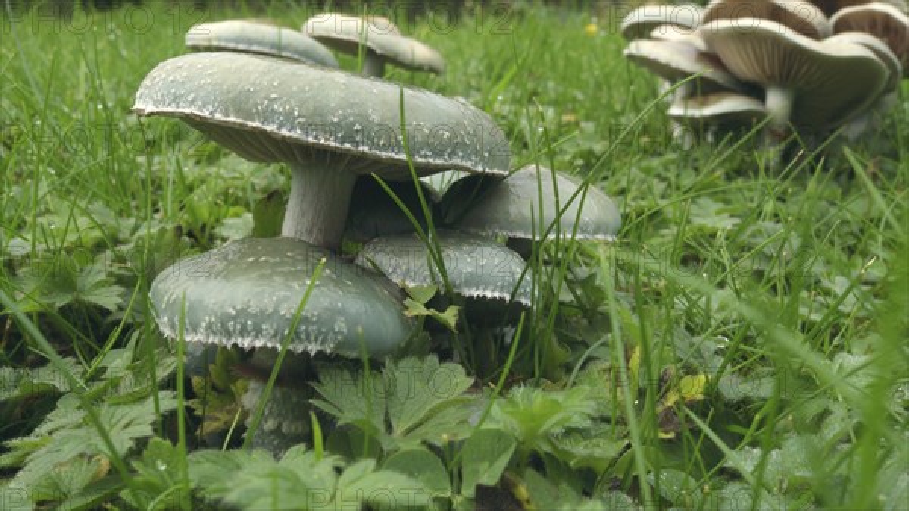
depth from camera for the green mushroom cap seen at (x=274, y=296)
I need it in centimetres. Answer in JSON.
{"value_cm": 22.7}
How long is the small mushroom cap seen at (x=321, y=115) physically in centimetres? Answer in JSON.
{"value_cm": 7.7}
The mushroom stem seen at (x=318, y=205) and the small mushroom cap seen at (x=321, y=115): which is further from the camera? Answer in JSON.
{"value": "mushroom stem"}
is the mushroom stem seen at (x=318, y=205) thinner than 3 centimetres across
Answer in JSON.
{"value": true}
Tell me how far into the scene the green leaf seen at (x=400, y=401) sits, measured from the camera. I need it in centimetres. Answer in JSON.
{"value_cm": 23.1}
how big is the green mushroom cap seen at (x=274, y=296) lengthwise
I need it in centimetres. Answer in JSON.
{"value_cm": 5.2}
